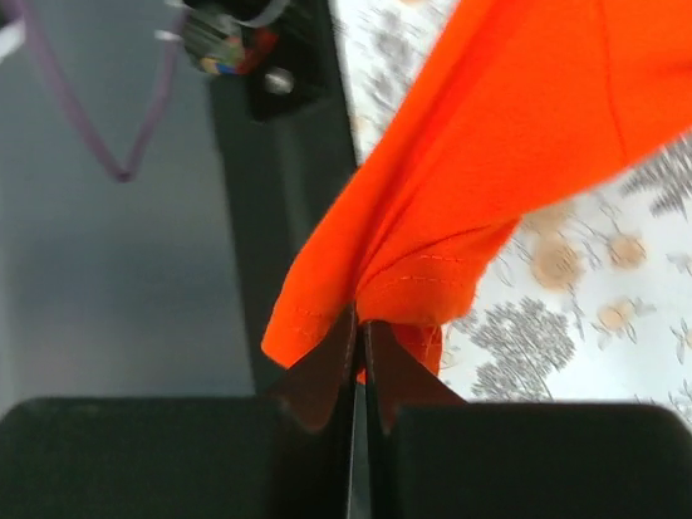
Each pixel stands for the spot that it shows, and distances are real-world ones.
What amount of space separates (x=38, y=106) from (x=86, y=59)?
0.291 ft

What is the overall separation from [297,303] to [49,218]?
491mm

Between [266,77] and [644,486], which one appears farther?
[266,77]

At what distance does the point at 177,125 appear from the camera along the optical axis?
440mm

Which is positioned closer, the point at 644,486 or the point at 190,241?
the point at 644,486

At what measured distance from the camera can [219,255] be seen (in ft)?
1.366

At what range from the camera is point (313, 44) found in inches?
14.51

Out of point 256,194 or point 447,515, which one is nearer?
point 447,515

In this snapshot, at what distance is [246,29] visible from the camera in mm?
376

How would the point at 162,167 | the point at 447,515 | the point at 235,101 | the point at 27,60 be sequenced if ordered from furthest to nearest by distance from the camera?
the point at 27,60 → the point at 162,167 → the point at 235,101 → the point at 447,515

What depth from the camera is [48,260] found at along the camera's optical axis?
0.530m

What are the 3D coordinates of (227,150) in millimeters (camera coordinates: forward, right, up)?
(412, -98, 91)

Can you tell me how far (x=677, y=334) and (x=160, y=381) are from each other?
0.401 m

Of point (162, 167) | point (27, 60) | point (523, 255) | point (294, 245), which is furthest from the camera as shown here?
point (27, 60)

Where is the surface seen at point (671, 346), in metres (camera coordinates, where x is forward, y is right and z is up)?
(0.262, 0.178, -0.048)

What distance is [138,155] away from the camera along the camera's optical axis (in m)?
0.464

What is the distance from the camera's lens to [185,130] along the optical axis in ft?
1.426

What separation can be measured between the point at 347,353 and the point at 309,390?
0.067ft

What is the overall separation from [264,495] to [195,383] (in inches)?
16.69

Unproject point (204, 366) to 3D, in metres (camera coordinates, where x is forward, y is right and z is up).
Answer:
(0.424, -0.120, -0.090)

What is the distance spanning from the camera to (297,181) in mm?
379

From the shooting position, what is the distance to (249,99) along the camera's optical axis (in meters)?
0.399

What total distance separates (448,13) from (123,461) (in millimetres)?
349
